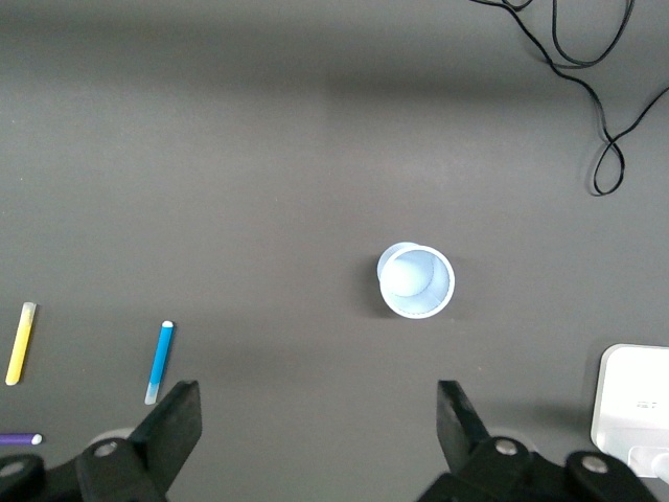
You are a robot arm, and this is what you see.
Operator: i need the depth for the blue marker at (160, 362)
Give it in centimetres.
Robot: 59.7cm
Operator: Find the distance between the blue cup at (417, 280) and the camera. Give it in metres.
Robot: 0.564m
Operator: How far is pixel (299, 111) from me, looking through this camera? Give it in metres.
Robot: 0.563m
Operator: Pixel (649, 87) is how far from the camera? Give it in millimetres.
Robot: 549mm
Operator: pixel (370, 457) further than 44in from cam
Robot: no
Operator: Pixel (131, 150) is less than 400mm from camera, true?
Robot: no
